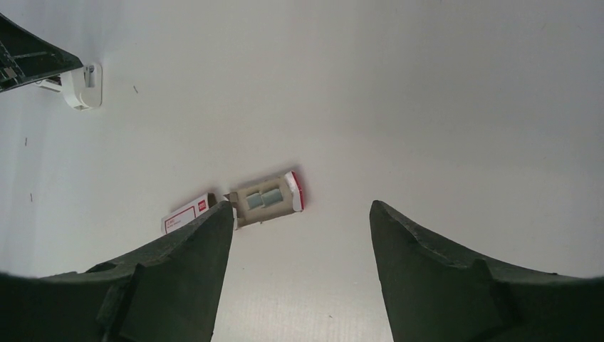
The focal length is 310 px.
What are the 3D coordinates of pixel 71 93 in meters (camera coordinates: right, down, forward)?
(-0.293, -0.097, 0.380)

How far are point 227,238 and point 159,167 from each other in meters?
0.25

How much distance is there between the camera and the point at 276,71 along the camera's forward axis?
299mm

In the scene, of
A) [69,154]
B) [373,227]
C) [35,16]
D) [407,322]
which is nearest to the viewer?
[407,322]

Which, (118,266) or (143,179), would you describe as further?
(143,179)

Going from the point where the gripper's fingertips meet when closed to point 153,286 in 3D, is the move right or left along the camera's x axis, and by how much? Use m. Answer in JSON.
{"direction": "left", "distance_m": 0.033}

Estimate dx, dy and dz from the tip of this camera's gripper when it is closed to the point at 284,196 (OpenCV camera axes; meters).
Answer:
(-0.017, 0.006, 0.137)

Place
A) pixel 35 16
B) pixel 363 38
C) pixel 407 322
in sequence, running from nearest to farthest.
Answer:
pixel 407 322, pixel 363 38, pixel 35 16

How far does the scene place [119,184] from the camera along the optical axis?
0.37 m

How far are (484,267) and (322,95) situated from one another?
0.23m

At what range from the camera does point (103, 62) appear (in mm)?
401

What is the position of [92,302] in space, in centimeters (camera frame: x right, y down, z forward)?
(-3.5, 2.2, 5.0)

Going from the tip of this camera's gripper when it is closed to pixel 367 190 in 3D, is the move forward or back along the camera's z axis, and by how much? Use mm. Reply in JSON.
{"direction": "forward", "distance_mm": 109}

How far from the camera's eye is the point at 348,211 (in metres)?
0.26

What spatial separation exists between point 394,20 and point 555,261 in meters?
0.22

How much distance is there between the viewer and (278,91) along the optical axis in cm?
29.7

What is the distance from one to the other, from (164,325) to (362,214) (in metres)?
0.20

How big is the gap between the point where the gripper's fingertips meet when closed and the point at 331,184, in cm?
12.4

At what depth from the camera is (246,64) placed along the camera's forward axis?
0.31 m

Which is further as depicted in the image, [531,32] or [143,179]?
[143,179]

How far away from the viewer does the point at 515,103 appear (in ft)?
0.72

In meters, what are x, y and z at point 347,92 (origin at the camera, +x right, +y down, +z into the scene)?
(0.037, -0.070, 0.271)

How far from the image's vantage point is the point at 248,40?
31.5 cm

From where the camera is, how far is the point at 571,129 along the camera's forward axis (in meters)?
0.21

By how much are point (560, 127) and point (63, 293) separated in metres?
0.27

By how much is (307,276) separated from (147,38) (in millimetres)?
338

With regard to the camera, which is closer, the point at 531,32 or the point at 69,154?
the point at 531,32
